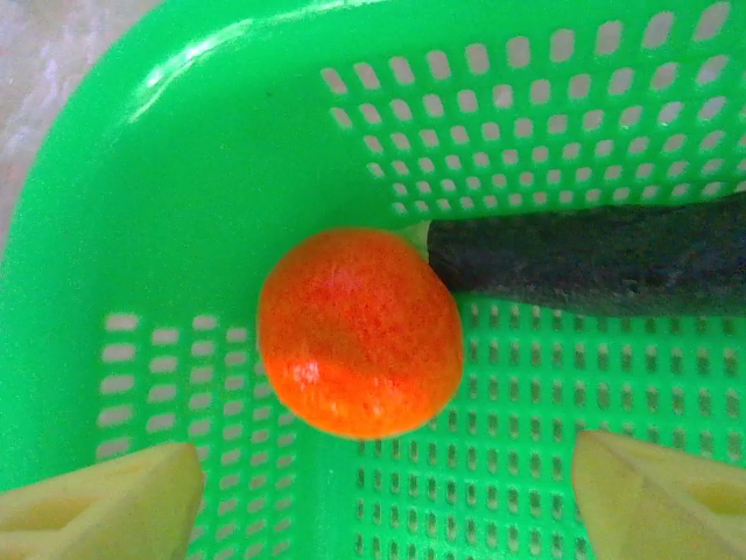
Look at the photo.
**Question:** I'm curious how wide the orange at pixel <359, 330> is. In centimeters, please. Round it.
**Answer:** 6 centimeters.

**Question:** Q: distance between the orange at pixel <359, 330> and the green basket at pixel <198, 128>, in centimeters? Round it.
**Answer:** 6 centimeters.

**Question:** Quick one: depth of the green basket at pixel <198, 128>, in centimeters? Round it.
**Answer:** 10 centimeters.

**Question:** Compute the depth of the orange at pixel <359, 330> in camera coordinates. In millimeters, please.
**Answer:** 114 millimeters.

